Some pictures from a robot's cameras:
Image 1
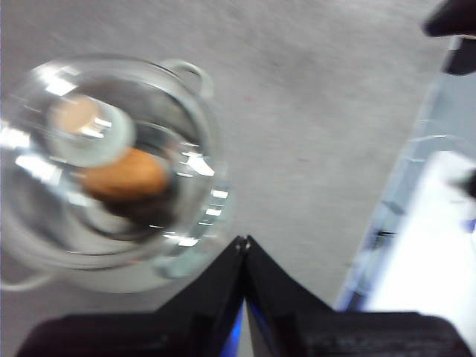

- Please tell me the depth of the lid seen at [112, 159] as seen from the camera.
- About 0.311 m.
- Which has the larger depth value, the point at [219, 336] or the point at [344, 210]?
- The point at [344, 210].
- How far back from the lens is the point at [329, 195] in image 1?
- About 0.495 m.
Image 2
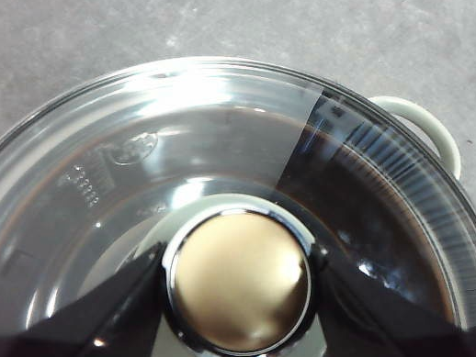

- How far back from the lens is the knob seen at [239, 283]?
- About 0.108 m.
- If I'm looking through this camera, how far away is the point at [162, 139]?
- About 0.208 m.
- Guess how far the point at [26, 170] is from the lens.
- About 0.182 m.
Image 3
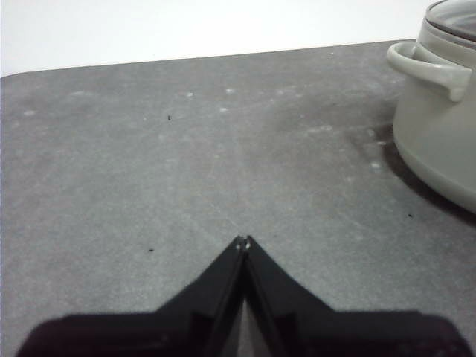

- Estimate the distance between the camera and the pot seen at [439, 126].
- About 0.264 m.
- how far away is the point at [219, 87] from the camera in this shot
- About 0.553 m.
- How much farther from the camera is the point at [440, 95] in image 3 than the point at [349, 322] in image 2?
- 0.171 m.
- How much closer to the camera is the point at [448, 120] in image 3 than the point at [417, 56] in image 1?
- 0.360 m.
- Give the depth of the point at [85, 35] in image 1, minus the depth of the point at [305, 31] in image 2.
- 0.183 m.
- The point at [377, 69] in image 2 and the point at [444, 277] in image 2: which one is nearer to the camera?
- The point at [444, 277] in image 2.
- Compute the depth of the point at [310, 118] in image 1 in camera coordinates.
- About 0.550 m.
